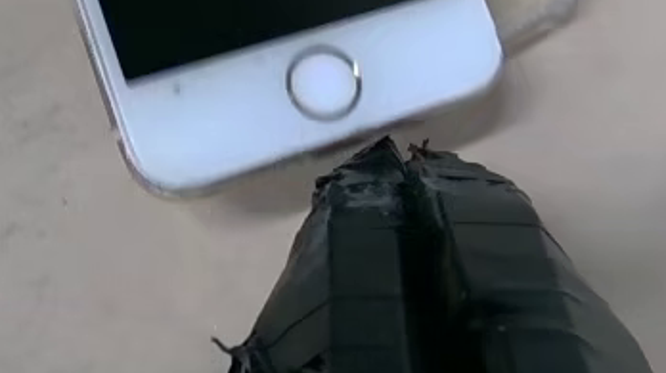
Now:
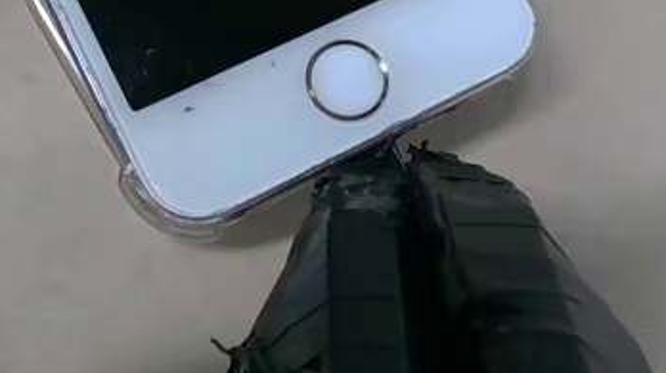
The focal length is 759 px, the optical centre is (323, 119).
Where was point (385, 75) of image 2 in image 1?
moved
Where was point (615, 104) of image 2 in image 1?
out of view
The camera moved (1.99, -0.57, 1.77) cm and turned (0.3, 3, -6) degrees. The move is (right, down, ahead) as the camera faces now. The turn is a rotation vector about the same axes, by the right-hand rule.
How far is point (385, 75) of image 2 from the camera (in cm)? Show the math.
In image 1: it moved, so can't triangulate
Depth: about 10.1 cm
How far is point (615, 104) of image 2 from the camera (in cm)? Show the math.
In image 1: out of view, so can't triangulate
Depth: about 11.8 cm
